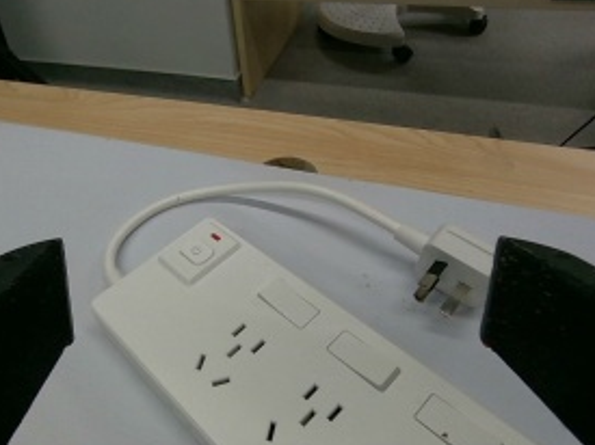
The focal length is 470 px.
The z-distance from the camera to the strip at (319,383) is 7.9 in.
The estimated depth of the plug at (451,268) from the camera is 9.6 in.
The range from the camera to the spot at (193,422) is 7.5 in.
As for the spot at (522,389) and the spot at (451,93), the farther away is the spot at (451,93).
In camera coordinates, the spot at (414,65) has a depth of 68.3 in.
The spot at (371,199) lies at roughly 12.5 in from the camera.
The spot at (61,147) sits 14.6 in from the camera.
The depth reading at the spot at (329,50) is 72.7 in.
